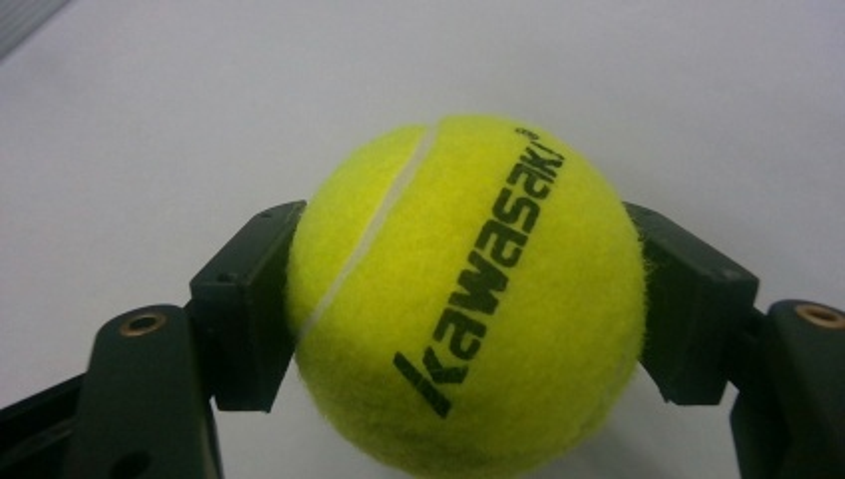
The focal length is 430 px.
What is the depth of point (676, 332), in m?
0.078
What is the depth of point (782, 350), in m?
0.062
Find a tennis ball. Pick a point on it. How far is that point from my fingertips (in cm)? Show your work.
Where the fingertips would meet: pixel (456, 264), depth ≈ 11.2 cm
Tennis ball: pixel (465, 292), depth ≈ 6.5 cm
Forward = object depth - fingertip depth = 6.5 - 11.2 = -4.7 cm
Right of the fingertips ≈ -0.2 cm
Down from the fingertips ≈ 0.1 cm
Distance = √(forward² + right² + down²) = √((-4.7)² + (-0.2)² + 0.1²) = 4.7 cm
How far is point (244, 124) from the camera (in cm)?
20.9
